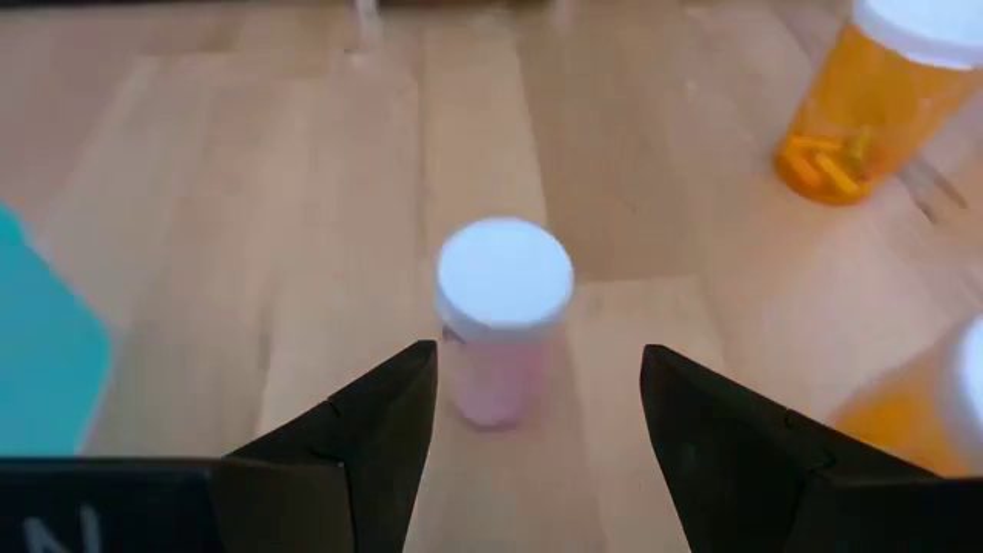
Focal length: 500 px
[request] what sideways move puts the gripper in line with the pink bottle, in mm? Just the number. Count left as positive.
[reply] 9
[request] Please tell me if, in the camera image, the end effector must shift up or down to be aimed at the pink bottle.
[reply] up
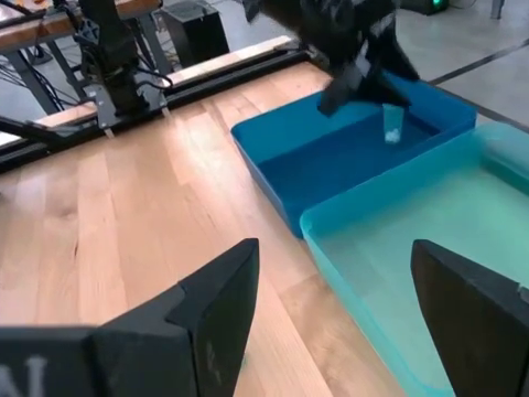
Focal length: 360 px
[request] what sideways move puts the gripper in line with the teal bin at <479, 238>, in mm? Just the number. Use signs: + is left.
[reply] -169
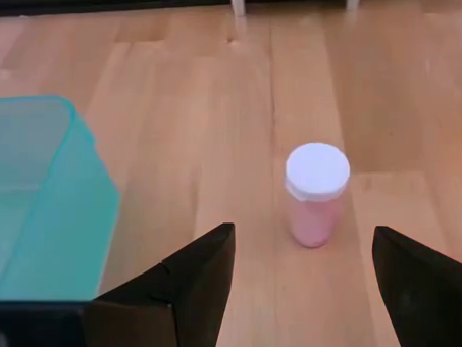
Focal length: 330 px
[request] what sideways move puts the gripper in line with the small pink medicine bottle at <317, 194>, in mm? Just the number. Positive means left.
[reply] -7
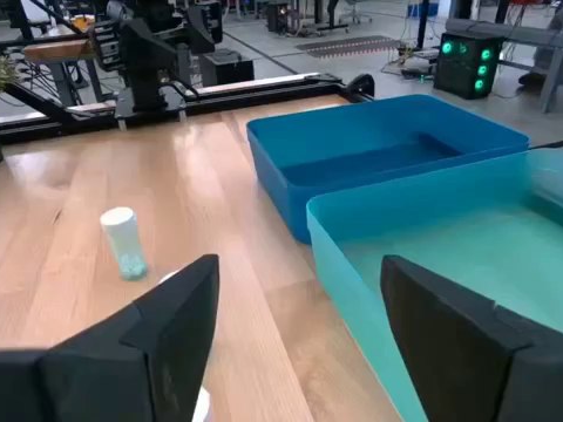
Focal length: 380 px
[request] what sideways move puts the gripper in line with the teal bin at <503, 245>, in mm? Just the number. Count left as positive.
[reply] -202
